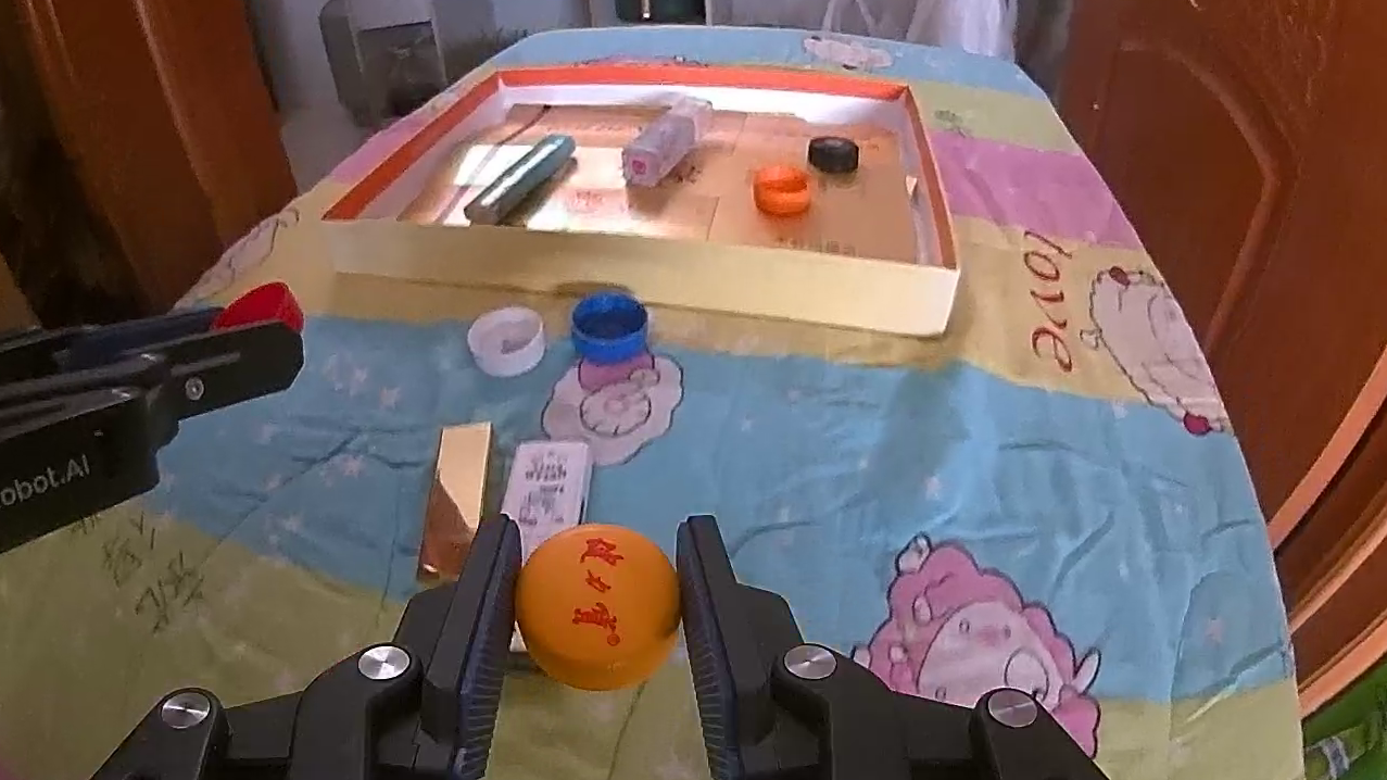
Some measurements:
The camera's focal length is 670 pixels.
Prompt: If the robot collected items in top-down order as shown in the photo, which of the blue cap @ <606, 319> or the orange ball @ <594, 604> would be collected later?
Response: the orange ball

Prompt: If this scene were split into depth-ordered layers for compositing, would the layer for the blue cap @ <606, 319> sit above the layer for the orange ball?
Response: no

